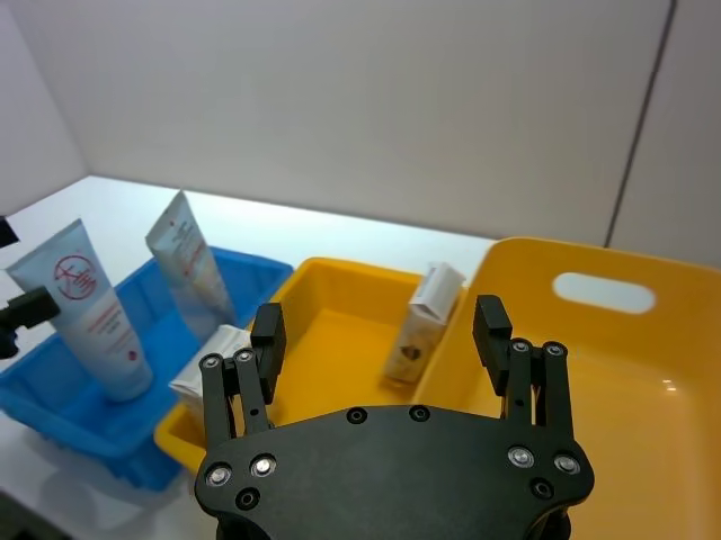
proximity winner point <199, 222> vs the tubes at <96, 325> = tubes at <96, 325>
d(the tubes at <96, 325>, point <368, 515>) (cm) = 38
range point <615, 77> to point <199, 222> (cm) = 60
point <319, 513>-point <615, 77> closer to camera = point <319, 513>
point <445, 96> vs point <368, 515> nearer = point <368, 515>
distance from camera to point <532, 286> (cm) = 42
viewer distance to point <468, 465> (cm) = 10
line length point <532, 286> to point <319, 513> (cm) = 37
